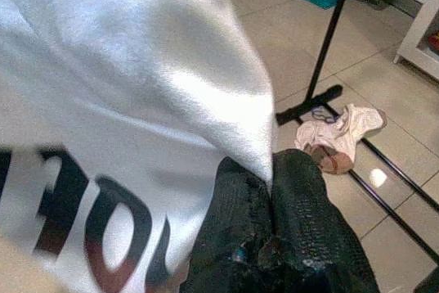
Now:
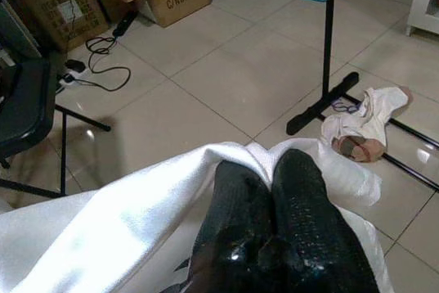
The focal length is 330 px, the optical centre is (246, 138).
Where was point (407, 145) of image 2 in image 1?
[372, 165]
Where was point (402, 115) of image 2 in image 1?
[373, 137]
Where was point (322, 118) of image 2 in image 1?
[300, 122]
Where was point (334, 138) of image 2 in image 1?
[308, 144]
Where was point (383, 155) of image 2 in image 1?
[349, 170]
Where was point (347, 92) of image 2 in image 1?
[328, 103]
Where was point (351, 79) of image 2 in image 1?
[335, 91]
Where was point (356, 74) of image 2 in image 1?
[340, 87]
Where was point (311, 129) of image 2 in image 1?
[287, 130]
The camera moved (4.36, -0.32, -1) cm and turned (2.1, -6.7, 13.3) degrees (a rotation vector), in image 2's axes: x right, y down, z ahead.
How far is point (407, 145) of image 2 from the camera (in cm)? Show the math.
Same point in image 1: (372, 165)
Lens distortion: small
Corrected for the turn = (372, 165) rotated by (-2.1, 6.7, -13.3) degrees = (423, 143)
Disparity in x = 423 - 407 = 16 px
Pixels from centre = 423 - 246 = 177 px
Depth = (focal length * move right - pixels from centre * move ahead) / disparity = (330 * 4.36 - 177 * (-1)) / 16 = (1438.8 - (-177)) / 16 = 1615.8 / 16 = 101.0 cm
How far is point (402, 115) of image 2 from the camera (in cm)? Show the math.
Same point in image 1: (373, 137)
Lens distortion: small
Corrected for the turn = (373, 137) rotated by (-2.1, 6.7, -13.3) degrees = (417, 114)
Disparity in x = 417 - 402 = 15 px
Pixels from centre = 417 - 246 = 171 px
Depth = (focal length * move right - pixels from centre * move ahead) / disparity = (330 * 4.36 - 171 * (-1)) / 15 = (1438.8 - (-171)) / 15 = 1609.8 / 15 = 107.3 cm
